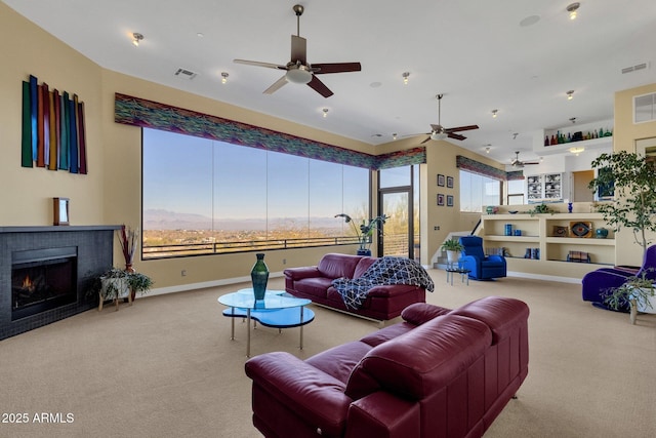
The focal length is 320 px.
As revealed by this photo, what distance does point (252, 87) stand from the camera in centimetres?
541

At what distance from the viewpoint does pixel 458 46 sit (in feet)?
13.6

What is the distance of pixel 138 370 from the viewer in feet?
8.66

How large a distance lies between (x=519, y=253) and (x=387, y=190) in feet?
12.0

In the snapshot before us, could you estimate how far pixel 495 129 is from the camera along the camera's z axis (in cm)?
801

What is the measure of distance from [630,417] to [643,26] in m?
4.24

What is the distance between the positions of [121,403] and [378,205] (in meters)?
7.85

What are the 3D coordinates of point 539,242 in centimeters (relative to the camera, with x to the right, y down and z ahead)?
(472, 53, 710)

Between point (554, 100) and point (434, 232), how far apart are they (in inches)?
154

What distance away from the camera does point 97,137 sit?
4.71 metres

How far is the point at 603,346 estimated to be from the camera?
320 centimetres

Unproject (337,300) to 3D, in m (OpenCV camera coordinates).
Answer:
(0.12, 1.04, 4.08)

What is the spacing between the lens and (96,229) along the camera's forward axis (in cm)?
441

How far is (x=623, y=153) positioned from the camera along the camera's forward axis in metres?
4.42

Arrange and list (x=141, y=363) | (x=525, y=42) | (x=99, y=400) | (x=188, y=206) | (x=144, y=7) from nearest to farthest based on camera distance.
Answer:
(x=99, y=400)
(x=141, y=363)
(x=144, y=7)
(x=525, y=42)
(x=188, y=206)

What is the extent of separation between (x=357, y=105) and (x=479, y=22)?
2.87 meters

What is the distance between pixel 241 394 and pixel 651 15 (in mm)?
5597

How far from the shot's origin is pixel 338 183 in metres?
8.45

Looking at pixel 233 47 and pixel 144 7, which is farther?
pixel 233 47

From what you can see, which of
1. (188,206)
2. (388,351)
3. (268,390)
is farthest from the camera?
(188,206)

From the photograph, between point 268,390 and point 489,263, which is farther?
point 489,263

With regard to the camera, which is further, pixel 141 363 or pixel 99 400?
pixel 141 363

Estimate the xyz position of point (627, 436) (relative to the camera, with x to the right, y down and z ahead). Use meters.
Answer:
(1.76, 1.27, 1.87)
